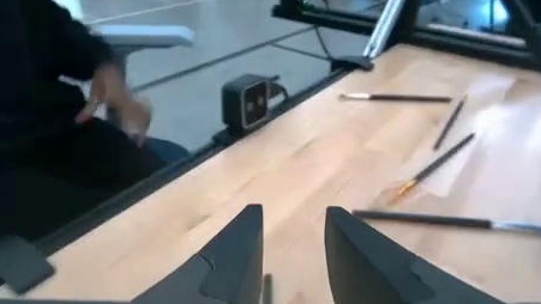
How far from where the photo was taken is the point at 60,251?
0.858 feet

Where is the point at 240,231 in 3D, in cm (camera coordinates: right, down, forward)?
(-0.7, 1.8, 8.5)

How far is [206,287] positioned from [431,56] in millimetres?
671

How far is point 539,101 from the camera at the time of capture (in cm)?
50.8

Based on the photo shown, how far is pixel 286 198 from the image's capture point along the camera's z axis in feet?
1.06

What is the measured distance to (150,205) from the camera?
12.10 inches

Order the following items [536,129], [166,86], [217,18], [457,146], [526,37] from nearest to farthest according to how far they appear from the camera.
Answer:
[457,146], [536,129], [526,37], [166,86], [217,18]

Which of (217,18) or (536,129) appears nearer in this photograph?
(536,129)

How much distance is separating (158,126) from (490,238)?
194.2 cm

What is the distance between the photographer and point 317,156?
14.91 inches

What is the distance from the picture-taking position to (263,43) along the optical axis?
10.736 ft

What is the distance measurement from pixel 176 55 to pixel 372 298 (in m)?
3.14

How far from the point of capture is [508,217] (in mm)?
310

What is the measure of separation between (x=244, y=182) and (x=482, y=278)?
0.19 m

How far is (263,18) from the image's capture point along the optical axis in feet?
13.39

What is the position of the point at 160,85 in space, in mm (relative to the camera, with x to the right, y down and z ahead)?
(-720, -432, 2529)

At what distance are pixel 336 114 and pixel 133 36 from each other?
0.928 feet

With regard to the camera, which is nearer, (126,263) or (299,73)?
(126,263)

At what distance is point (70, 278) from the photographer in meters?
0.24

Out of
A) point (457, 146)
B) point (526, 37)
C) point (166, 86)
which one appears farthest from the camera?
point (166, 86)

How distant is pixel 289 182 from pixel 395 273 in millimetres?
272

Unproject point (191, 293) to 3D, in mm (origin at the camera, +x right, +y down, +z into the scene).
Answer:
(-12, 22, 60)

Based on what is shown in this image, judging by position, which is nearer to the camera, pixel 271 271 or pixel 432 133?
pixel 271 271
